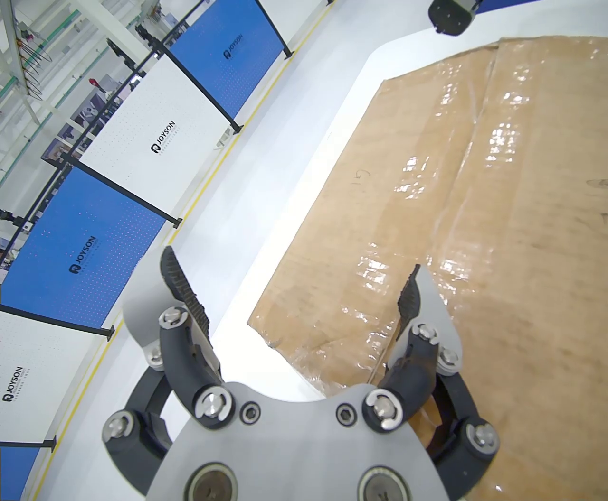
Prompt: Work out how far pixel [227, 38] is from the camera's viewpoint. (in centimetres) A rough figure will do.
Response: 260

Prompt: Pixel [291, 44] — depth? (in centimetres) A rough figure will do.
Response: 325

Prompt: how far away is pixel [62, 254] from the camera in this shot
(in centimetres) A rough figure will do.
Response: 201

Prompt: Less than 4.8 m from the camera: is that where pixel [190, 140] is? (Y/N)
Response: Y

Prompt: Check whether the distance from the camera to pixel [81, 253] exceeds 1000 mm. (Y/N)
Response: Y

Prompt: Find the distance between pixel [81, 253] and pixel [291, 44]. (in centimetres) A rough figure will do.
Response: 390

